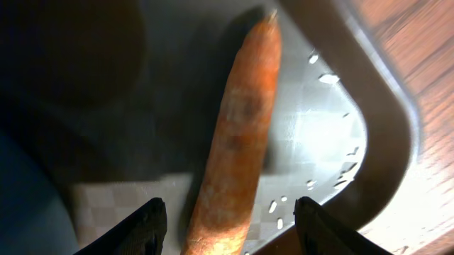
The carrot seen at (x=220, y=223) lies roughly 0.6 cm from the fingertips.
